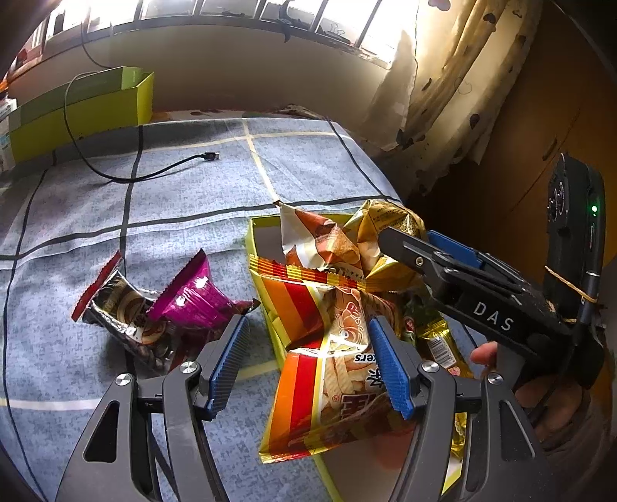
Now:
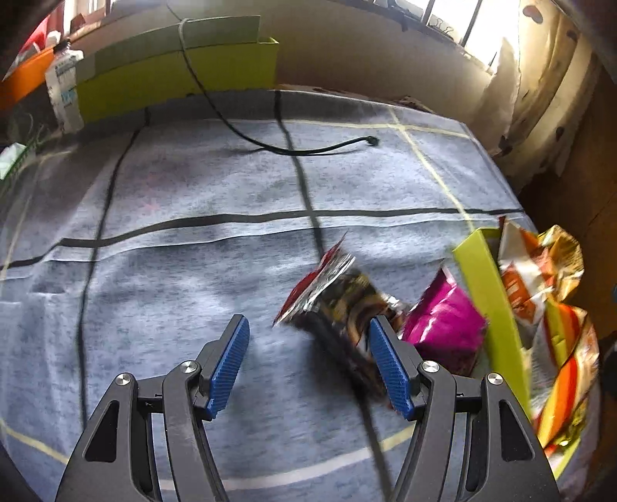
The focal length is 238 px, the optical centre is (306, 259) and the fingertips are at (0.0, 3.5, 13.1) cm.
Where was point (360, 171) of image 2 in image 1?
[178, 186]
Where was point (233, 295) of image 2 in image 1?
[73, 284]
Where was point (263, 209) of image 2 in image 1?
[98, 227]
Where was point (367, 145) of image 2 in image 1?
[201, 161]
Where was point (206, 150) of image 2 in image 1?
[77, 187]
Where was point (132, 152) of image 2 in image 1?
[39, 189]
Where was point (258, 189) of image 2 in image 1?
[99, 213]
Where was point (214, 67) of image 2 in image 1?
[96, 114]
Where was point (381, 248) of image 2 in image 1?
[166, 247]
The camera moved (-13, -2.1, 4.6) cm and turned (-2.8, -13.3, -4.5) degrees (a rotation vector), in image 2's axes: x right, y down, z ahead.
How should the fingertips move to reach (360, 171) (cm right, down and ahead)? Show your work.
Same point in image 1: (178, 186)
Lens distortion: too large to triangulate
Depth by eye ≈ 20.8 cm
Right of the camera ≈ 5.1 cm
Down from the camera ≈ -8.3 cm
From the fingertips = (right, down, depth) − fingertips = (5.1, -8.3, 20.8) − (0.0, 3.5, 13.1) = (5.1, -11.8, 7.7) cm
Between the fingers? no
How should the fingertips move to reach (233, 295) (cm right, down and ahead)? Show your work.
Same point in image 1: (73, 284)
Lens distortion: too large to triangulate
Depth by eye ≈ 12.9 cm
Right of the camera ≈ -4.2 cm
Down from the camera ≈ 2.0 cm
From the fingertips = (right, down, depth) − fingertips = (-4.2, 2.0, 12.9) − (0.0, 3.5, 13.1) = (-4.2, -1.5, -0.2) cm
Between the fingers? maybe
